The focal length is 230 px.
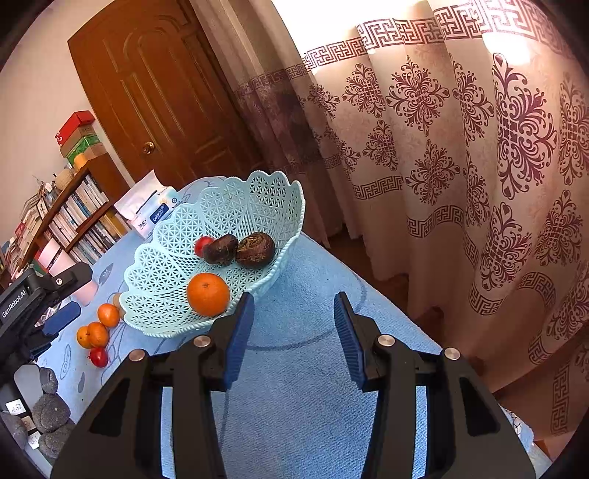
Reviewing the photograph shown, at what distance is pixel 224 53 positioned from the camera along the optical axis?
2.142ft

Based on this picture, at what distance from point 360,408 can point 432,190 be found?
439 mm

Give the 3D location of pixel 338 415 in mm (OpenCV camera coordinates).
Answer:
(26, 98, 97)

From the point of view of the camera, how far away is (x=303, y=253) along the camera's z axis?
0.215 meters

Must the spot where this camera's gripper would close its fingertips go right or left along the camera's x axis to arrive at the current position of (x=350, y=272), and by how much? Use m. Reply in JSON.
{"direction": "right", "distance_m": 0.048}

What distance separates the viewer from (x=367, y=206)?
2.171 feet

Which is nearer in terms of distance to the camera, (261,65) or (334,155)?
(261,65)

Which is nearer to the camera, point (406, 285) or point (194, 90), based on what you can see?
point (406, 285)

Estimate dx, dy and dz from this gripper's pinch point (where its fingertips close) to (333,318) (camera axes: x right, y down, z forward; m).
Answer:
(0.027, 0.018, 0.021)

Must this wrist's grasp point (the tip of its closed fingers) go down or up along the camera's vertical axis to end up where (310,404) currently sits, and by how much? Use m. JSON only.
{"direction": "down", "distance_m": 0.060}

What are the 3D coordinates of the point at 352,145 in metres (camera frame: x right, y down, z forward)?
(0.157, -0.252, 0.545)

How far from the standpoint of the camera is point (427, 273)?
21.23 inches

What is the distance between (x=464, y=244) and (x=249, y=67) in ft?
2.913

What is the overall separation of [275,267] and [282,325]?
54mm

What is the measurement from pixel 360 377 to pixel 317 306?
0.097 m

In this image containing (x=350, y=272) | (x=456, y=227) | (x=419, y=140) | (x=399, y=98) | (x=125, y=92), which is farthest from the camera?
(x=125, y=92)

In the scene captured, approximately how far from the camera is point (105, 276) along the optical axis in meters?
0.382

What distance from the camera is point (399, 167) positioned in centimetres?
39.1

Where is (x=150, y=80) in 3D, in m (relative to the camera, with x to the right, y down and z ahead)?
(-0.796, -0.902, 0.833)

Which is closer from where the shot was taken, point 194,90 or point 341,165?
point 341,165

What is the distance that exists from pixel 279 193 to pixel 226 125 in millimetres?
1140

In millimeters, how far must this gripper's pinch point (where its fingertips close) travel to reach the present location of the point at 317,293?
46

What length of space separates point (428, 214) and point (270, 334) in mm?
423

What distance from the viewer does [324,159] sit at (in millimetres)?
878

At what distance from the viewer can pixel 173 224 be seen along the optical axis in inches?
10.79

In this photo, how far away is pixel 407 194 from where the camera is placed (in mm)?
413

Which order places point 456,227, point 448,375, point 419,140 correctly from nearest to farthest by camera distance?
1. point 448,375
2. point 419,140
3. point 456,227
